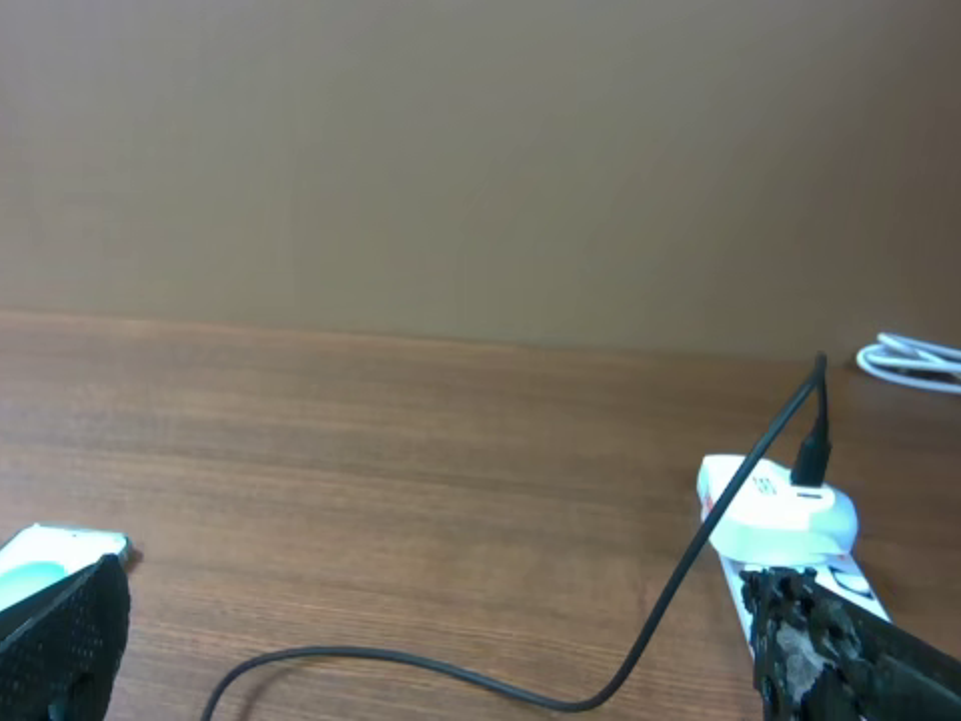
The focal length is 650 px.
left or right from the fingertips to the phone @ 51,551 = Left
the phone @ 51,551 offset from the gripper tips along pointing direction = 204mm
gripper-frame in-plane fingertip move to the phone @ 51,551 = Left 216mm, down 172mm
